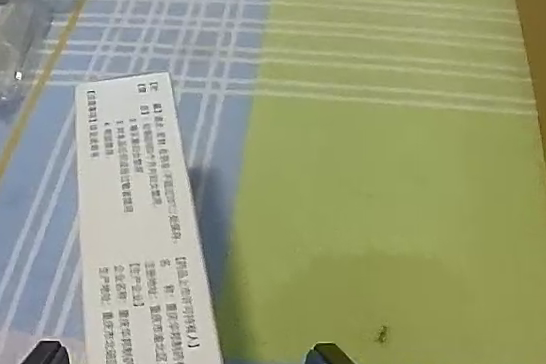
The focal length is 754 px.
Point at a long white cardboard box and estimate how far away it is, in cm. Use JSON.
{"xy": [158, 319], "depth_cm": 15.1}
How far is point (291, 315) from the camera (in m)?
0.194
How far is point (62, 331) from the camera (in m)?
0.196
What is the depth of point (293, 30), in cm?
27.4
